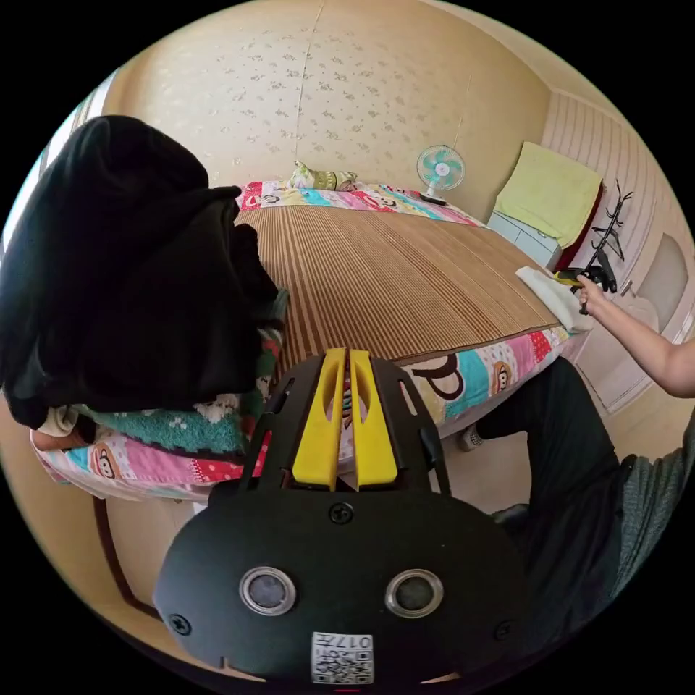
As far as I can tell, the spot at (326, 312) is 42.1cm from the camera.
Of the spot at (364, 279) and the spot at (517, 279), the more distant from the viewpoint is the spot at (517, 279).
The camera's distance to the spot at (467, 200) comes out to 186.6cm.
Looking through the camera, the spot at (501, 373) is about 39.9cm away.
